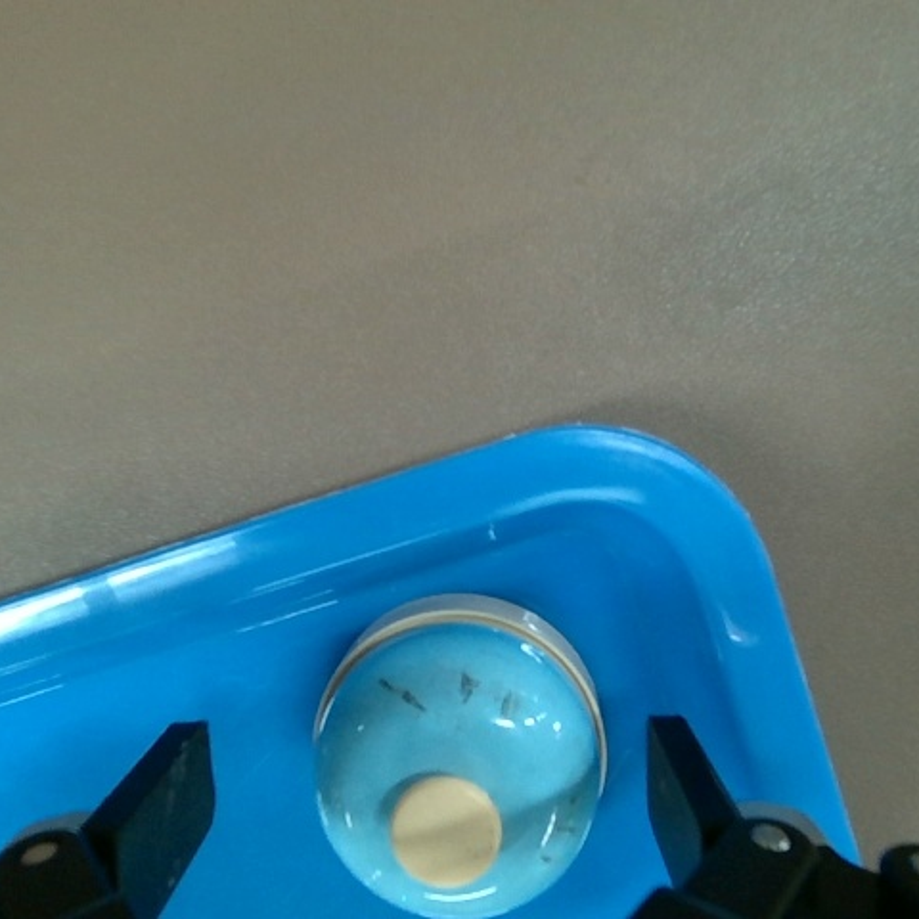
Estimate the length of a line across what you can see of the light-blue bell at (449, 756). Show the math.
Real size ≈ 5.9 cm
Opposite edges: (314, 756), (605, 756)
Size in pixels = 605 − 314 = 291 px
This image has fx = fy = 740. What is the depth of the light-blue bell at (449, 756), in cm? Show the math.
Depth = focal length × real size ÷ size in pixels = 740 × 5.9 ÷ 291 = 15.0 cm
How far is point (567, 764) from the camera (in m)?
0.14
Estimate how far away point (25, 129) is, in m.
0.17
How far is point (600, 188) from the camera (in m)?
0.17
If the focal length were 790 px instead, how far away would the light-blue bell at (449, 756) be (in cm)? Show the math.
Depth = focal length × real size ÷ size in pixels = 790 × 5.9 ÷ 291 = 16.0 cm
